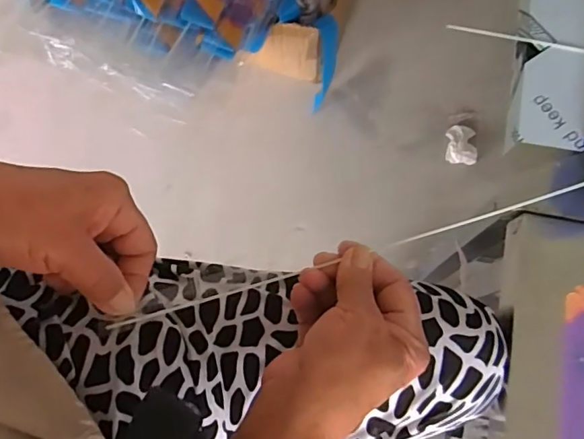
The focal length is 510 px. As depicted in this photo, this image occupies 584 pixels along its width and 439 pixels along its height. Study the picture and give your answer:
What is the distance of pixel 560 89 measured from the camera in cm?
42.1

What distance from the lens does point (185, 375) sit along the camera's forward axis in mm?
302

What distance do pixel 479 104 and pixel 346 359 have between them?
2.619ft

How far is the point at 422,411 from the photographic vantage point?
0.326 metres

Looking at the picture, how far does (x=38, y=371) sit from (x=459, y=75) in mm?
871

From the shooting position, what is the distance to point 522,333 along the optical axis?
14.91 inches

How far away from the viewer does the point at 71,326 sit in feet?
0.992

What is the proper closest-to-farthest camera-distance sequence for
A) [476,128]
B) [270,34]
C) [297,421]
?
[297,421] → [270,34] → [476,128]

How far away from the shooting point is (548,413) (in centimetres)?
37.1

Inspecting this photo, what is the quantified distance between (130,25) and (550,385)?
0.603 m

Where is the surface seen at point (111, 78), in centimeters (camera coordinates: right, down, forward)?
(-23.2, -18.1, 65.5)

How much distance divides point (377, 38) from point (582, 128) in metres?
0.630

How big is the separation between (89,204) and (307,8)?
0.639m

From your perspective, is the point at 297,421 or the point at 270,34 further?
the point at 270,34

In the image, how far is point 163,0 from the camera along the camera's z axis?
63.9 cm

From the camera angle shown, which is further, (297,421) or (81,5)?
(81,5)

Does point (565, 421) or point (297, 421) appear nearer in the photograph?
point (297, 421)

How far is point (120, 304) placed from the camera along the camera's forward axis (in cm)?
27.7

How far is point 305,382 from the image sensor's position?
245mm

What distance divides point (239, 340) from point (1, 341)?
129 millimetres

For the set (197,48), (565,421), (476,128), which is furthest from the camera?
(476,128)

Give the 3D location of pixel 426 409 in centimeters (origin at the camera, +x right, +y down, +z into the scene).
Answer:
(8.6, 12.1, 32.6)

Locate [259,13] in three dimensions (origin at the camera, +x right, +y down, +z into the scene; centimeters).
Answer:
(-4.5, -28.7, 71.0)
